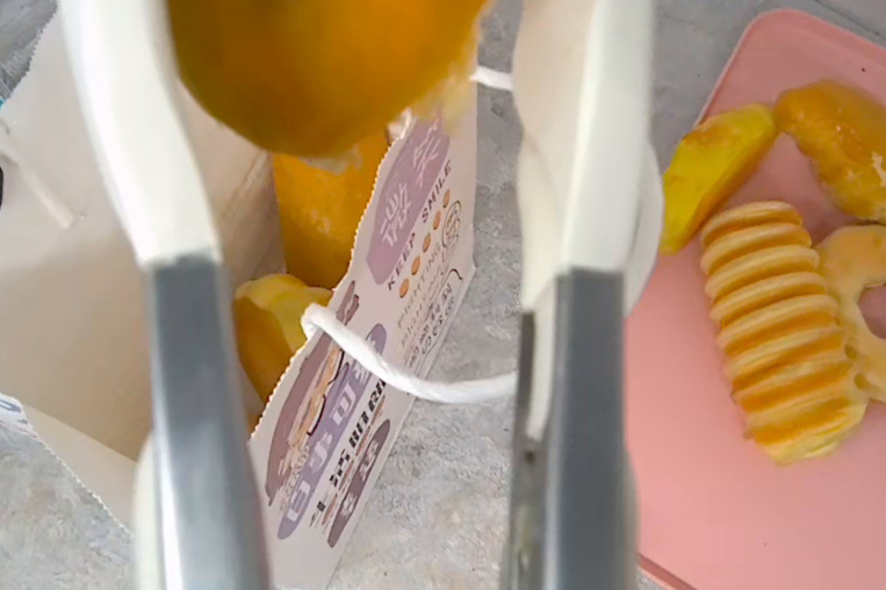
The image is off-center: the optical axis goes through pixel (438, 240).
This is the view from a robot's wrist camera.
> Relative to the camera, what is the 3D location of the ridged golden toy roll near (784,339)? Give three values in mm along the axes x right, y down, z forward.
209, 15, 432
